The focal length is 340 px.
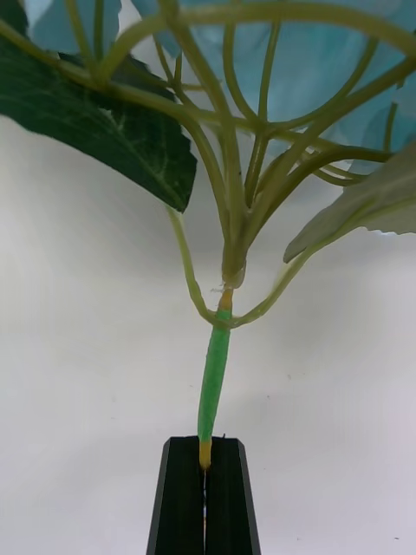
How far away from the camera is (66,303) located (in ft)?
0.445

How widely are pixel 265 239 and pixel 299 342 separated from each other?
0.048 m

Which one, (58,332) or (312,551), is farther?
(312,551)

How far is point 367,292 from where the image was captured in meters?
0.142

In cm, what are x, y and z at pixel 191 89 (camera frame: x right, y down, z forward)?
(-0.5, -6.1, 10.9)

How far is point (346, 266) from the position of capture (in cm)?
13.9

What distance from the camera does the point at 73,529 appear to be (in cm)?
16.4

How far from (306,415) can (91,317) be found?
0.346ft

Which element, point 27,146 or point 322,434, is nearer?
point 27,146

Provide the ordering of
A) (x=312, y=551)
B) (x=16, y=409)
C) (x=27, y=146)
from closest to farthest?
(x=27, y=146), (x=16, y=409), (x=312, y=551)

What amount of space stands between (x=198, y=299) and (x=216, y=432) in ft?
0.211

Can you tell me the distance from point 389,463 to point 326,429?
0.133 ft

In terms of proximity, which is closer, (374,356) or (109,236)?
(109,236)

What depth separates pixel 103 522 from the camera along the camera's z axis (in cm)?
16.4

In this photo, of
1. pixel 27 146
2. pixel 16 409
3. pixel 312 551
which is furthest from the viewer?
pixel 312 551

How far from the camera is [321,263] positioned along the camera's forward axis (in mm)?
138

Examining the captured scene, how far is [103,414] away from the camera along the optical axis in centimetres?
14.9

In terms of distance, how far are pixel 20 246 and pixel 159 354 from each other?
6.9cm

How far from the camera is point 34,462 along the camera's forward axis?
0.502 feet

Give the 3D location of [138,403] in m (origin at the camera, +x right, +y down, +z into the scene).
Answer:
(-0.030, 0.055, 0.149)

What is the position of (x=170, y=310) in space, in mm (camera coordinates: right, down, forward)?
(-15, 13, 139)

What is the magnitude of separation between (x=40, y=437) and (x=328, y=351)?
5.23 inches

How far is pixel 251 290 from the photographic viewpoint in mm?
138
